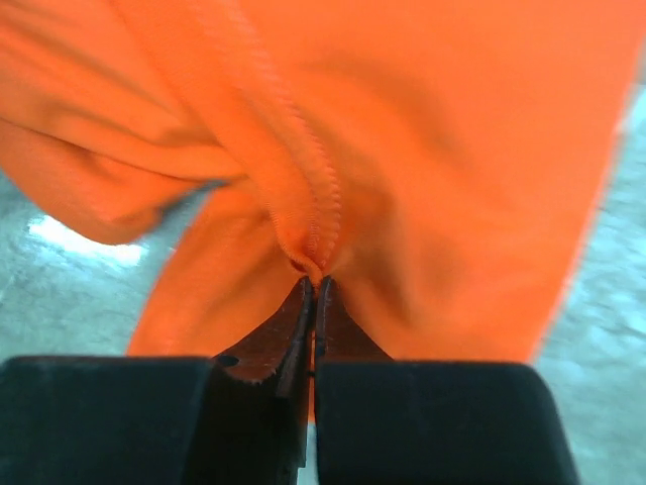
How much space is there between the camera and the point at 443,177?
0.16 meters

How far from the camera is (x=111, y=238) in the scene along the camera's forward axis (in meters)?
0.14

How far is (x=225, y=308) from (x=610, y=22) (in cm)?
19.5

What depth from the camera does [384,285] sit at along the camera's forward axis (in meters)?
0.16

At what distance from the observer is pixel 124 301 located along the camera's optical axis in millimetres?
156

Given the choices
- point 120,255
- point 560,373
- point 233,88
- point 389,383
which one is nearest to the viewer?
point 389,383

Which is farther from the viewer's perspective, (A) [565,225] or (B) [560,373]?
(B) [560,373]

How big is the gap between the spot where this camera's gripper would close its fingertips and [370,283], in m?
0.02

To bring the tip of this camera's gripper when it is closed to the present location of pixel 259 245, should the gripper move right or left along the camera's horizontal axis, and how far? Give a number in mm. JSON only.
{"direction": "left", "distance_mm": 22}

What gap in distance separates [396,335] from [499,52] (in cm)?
12.1

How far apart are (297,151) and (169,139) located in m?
0.04

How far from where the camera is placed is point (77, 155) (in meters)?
0.13

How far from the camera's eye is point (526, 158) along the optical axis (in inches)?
6.42

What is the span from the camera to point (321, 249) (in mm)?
151

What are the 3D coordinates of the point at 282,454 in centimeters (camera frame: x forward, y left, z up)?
(6.6, 0.8, -3.6)

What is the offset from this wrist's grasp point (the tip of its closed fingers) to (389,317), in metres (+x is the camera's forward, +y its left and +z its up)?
(0.017, -0.029, -0.014)

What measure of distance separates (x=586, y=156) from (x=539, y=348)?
0.10m

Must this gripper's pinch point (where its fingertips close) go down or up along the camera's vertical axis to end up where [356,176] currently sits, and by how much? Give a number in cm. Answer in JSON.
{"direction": "up", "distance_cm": 4.2}

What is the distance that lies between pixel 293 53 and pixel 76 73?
2.72 inches

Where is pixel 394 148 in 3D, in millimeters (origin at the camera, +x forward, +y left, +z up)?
(149, -24, 35)

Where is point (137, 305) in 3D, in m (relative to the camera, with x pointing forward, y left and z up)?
(0.157, 0.077, -0.026)

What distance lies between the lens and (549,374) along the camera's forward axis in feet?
0.69

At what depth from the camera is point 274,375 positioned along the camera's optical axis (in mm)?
64

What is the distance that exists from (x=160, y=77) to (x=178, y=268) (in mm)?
68

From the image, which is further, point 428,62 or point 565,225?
point 565,225

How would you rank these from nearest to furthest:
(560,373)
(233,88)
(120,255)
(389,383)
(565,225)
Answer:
(389,383), (233,88), (120,255), (565,225), (560,373)
